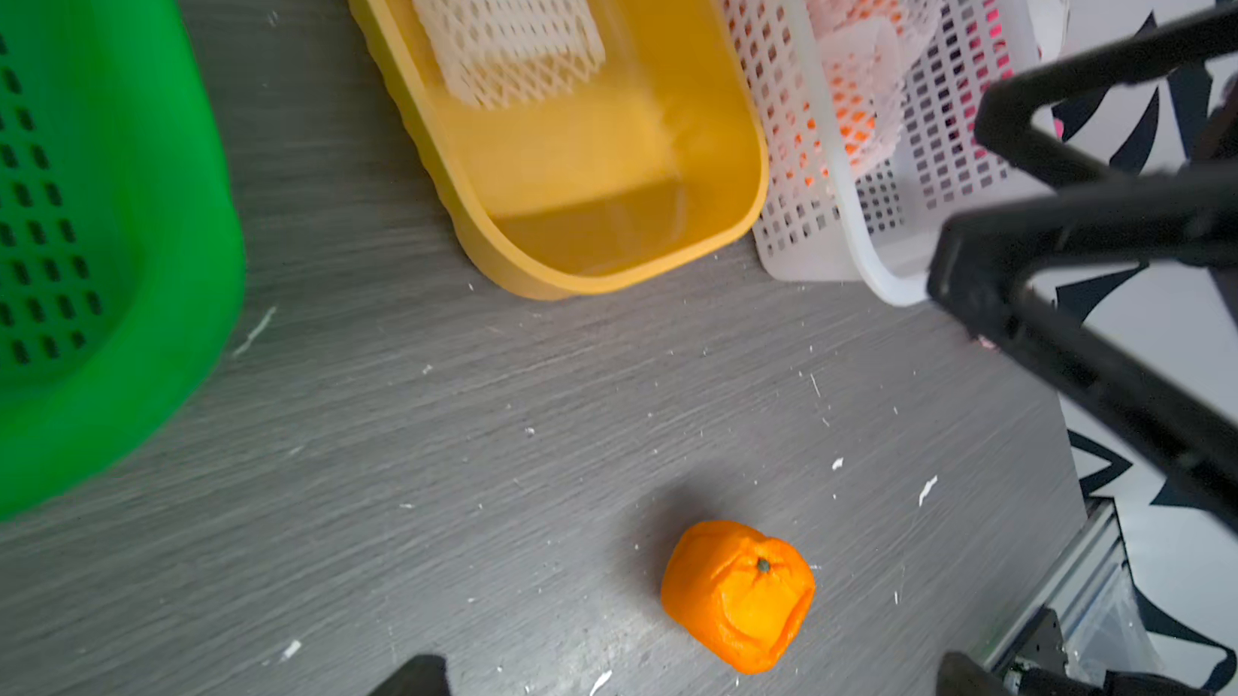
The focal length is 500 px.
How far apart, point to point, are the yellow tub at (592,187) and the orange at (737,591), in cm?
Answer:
21.2 cm
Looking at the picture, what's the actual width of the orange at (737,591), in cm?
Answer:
7.2 cm
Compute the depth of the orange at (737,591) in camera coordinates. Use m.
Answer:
0.241 m
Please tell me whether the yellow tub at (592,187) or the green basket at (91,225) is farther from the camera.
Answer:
the yellow tub
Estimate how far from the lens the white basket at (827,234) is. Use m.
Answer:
0.268 m
